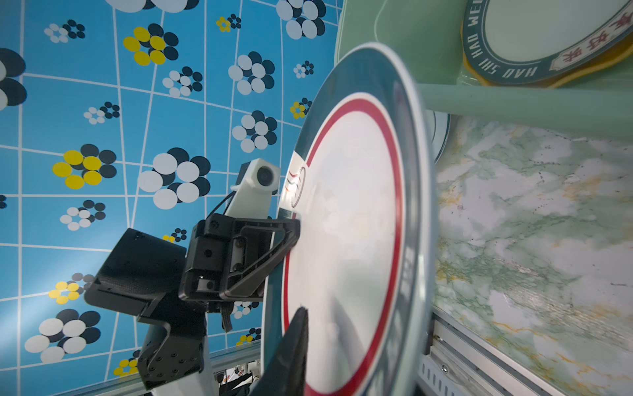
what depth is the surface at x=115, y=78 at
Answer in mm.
approximately 471 millimeters

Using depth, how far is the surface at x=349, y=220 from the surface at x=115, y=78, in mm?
approximately 637 millimeters

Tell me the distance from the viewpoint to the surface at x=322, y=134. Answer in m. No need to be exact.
approximately 0.17 meters

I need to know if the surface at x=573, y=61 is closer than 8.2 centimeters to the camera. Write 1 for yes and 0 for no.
0

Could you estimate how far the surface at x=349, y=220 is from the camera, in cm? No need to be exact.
approximately 11 centimeters

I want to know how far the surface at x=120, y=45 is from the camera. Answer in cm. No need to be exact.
approximately 47 centimeters

